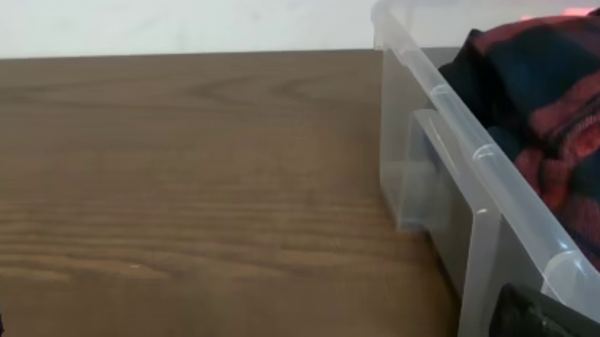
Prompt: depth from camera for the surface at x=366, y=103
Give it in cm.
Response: 51.2 centimeters.

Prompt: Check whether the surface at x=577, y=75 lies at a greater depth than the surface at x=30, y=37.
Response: Nope.

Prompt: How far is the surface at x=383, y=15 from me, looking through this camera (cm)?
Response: 33.3 centimeters.

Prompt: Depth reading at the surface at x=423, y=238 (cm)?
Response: 36.2 centimeters.

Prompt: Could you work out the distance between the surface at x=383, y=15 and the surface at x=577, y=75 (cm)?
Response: 13.4 centimeters.

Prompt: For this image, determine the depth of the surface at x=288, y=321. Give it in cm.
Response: 29.9 centimeters.

